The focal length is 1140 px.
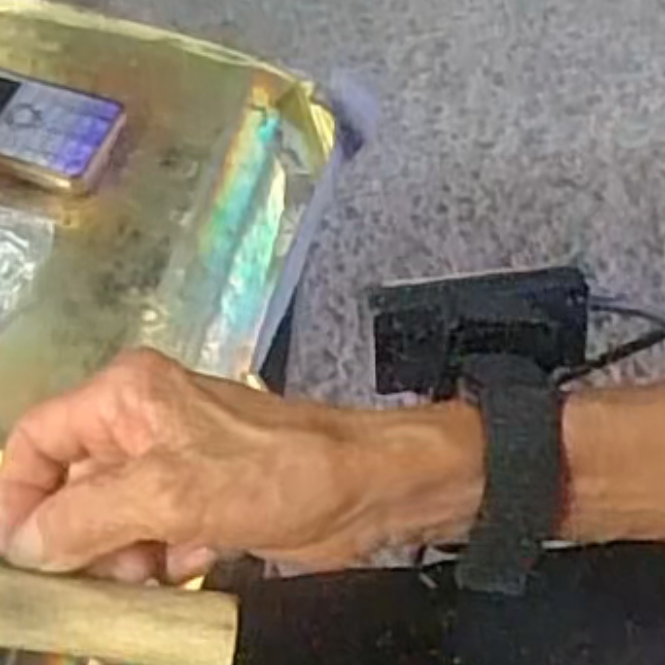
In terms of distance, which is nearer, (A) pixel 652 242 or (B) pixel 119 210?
(B) pixel 119 210

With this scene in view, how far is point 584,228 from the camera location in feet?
4.27

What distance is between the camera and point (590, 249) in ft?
4.22

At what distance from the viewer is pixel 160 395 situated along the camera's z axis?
0.32m

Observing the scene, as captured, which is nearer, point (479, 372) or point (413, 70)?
point (479, 372)

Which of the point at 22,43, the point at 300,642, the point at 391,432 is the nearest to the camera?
the point at 391,432

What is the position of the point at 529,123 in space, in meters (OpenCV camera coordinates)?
(0.238, -0.254, 1.392)

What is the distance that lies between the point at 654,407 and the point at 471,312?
59 millimetres

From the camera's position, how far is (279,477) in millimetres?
308

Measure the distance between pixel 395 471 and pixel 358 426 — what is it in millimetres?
16

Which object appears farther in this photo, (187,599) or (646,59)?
(646,59)

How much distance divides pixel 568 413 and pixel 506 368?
0.02 metres

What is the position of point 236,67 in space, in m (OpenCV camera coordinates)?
(-0.049, -0.137, 0.577)

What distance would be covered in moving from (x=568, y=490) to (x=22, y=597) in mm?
158

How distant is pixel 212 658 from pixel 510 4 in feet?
4.45

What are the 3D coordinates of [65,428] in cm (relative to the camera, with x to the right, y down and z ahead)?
(-8.0, 2.9, 33.7)

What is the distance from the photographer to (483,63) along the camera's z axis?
1451 millimetres

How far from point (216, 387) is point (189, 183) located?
0.714ft

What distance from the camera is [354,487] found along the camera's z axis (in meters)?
0.31

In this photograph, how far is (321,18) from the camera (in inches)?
58.67

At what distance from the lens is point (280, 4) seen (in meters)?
1.50

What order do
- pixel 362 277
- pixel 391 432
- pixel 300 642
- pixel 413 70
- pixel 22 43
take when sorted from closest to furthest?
1. pixel 391 432
2. pixel 300 642
3. pixel 22 43
4. pixel 362 277
5. pixel 413 70

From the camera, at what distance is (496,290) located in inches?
14.30
